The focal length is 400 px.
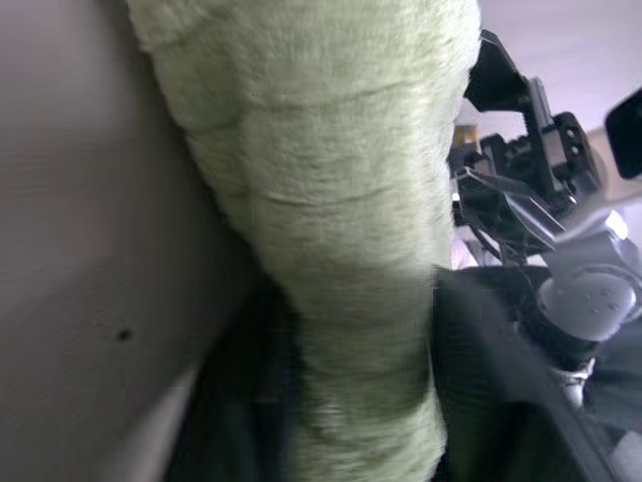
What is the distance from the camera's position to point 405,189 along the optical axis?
0.064m

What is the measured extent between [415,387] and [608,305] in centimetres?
25.8

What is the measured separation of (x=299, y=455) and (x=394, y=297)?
40 mm

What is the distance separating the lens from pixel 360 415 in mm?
76

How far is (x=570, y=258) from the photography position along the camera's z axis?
0.877 feet

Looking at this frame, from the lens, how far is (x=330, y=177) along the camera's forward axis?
59 millimetres

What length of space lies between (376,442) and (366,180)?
53 millimetres

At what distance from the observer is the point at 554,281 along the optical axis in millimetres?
282

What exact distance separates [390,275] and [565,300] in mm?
269

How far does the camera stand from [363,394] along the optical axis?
0.074m

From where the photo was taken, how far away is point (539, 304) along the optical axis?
294mm

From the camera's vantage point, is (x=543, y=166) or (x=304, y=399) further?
(x=543, y=166)

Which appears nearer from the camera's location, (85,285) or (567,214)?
(85,285)

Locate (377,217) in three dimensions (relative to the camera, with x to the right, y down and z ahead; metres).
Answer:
(0.009, -0.004, 0.063)

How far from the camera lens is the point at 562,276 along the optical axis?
0.907 feet

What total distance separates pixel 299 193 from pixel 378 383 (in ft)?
0.127

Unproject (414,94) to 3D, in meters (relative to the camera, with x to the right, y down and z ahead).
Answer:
(0.014, -0.023, 0.062)

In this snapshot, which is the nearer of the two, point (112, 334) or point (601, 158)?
point (112, 334)

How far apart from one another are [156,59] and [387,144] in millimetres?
39

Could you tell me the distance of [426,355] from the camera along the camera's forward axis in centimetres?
7.4

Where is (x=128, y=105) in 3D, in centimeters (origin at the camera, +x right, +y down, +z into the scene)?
(-3.4, -2.4, 7.1)
